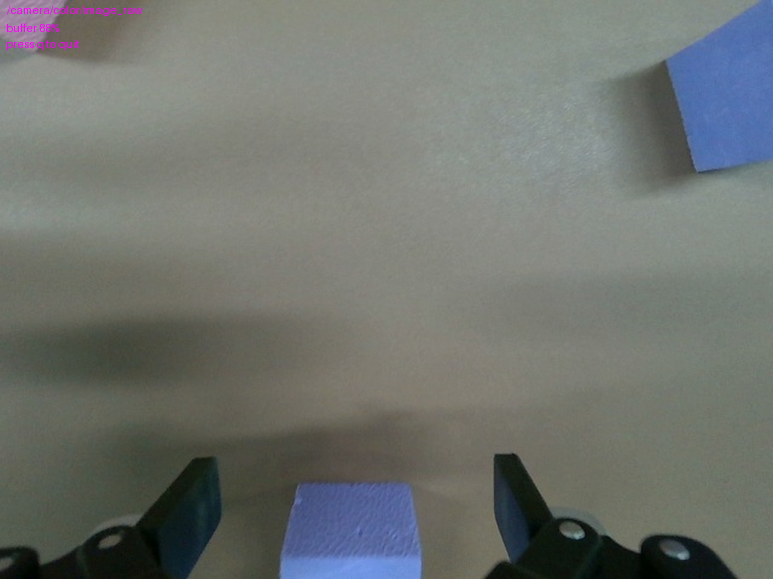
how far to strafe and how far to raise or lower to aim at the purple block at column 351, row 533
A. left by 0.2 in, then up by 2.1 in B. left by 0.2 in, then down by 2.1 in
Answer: B. left by 0.2 in, then down by 2.1 in
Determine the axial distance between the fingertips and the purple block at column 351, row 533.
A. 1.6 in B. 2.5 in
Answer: A. 1.6 in
